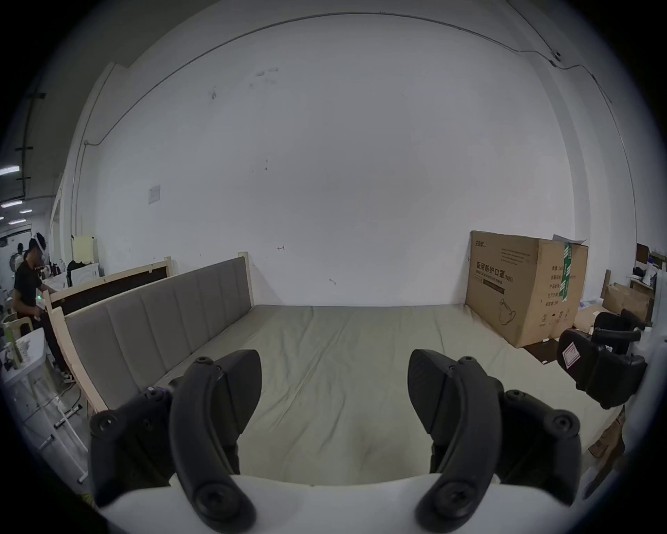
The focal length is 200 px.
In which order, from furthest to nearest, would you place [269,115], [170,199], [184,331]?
[170,199] → [269,115] → [184,331]

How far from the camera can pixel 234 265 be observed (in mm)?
1108

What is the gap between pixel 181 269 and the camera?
1373 mm

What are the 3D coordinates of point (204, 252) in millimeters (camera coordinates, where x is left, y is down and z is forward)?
(996, -116, 1317)

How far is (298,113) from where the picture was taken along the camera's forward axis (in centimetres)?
105.1

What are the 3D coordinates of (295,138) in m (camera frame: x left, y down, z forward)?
(0.249, -0.843, 1.092)

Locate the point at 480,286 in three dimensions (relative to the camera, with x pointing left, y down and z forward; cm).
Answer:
(-89.2, 11.6, 98.5)

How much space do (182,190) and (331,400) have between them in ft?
5.814

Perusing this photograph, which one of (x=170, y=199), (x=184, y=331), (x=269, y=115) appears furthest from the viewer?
(x=170, y=199)

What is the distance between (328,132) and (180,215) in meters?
1.317

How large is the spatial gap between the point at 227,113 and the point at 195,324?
151.7 cm

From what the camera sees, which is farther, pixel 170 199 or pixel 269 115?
pixel 170 199

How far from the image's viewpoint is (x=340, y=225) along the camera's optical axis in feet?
3.874

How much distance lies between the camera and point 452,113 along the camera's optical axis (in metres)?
0.923

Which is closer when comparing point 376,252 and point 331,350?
point 331,350

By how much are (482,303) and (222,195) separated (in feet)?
6.099

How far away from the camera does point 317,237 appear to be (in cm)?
121.1

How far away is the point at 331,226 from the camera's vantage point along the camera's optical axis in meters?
1.188

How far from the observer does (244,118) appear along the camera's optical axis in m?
1.082

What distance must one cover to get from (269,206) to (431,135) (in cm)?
116.5

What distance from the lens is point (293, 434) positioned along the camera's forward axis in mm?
383

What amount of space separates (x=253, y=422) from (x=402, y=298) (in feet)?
3.541
